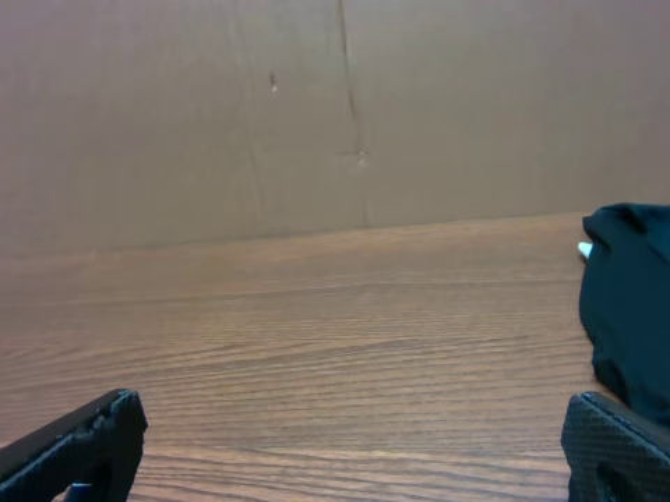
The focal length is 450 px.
Could you figure out which of the surface at 204,336 and the surface at 595,345 is farther away?
surface at 204,336

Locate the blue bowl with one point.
Not in this picture.

Check whether the camera can see a small pale tag. Yes or no?
Yes.

